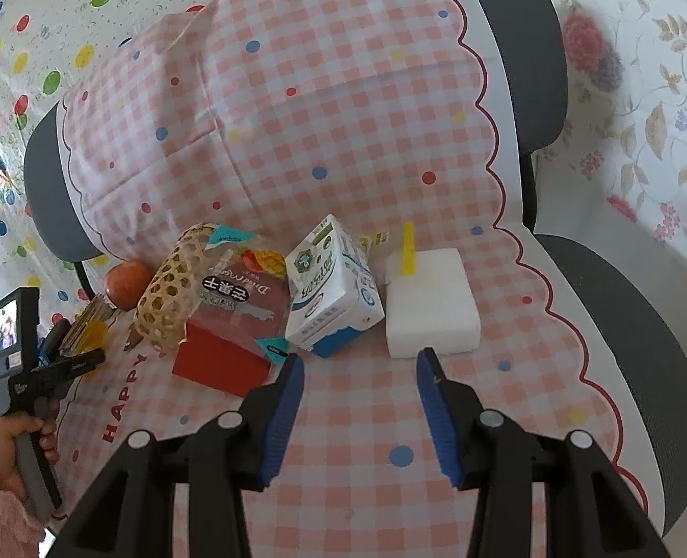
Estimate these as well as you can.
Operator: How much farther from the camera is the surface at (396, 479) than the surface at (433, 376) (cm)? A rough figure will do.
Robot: 6 cm.
